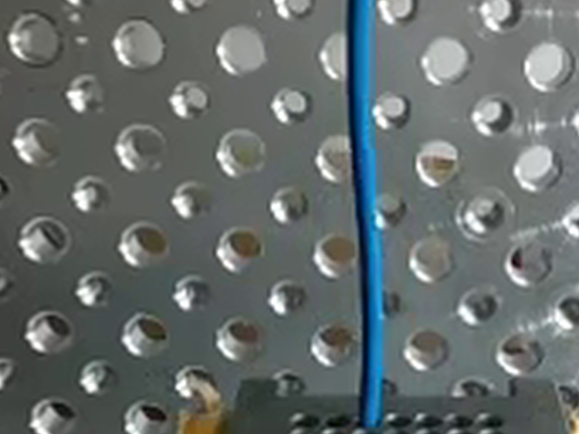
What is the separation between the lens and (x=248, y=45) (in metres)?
0.204

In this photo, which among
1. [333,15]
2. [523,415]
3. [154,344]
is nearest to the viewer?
[523,415]

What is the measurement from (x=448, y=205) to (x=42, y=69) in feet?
0.277

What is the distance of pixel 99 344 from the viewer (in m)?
0.220

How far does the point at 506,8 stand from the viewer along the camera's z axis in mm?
201

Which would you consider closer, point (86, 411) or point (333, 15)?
point (333, 15)

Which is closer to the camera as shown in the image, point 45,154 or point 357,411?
point 357,411

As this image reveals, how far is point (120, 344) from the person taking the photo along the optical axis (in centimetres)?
22.0

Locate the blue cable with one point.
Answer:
[370, 133]

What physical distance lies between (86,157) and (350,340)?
0.216 feet

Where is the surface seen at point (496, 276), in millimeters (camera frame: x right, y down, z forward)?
(43, 12, 210)

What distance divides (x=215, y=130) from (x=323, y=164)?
0.023 metres

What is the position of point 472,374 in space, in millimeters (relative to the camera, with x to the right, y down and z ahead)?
(39, 34, 215)

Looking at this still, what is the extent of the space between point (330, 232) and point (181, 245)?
0.031 metres

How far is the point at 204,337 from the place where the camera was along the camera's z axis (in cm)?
21.8

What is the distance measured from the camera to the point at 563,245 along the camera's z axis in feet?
0.682

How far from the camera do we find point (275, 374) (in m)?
0.219

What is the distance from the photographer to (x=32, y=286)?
0.219m
